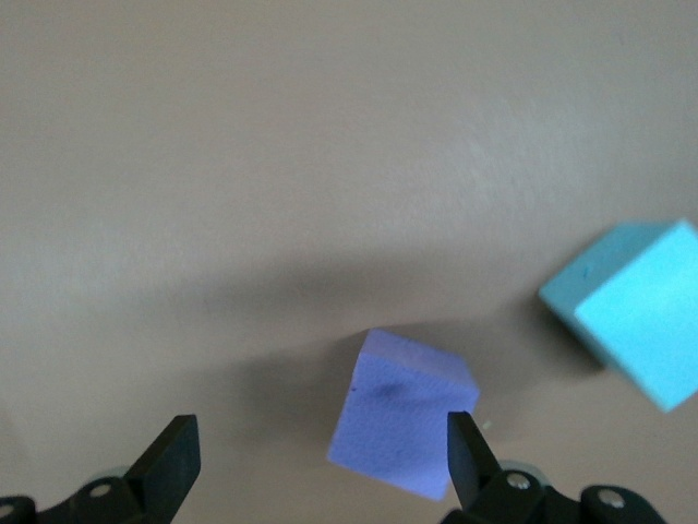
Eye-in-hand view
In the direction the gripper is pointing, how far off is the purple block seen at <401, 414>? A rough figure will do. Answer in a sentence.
The purple block seen at <401, 414> lies ahead of the gripper tips, along the gripper axis, by 0.04 m.
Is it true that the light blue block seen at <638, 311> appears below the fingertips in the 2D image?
Nope.
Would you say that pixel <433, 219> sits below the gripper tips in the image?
Nope.
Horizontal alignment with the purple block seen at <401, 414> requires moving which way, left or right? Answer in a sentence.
Relative to the end effector, the purple block seen at <401, 414> falls on the right.
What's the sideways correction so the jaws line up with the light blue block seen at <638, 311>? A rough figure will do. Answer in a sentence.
The arm's lateral step to align the jaws with the light blue block seen at <638, 311> is 0.14 m to the right.
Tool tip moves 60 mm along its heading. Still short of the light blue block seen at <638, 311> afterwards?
Nope
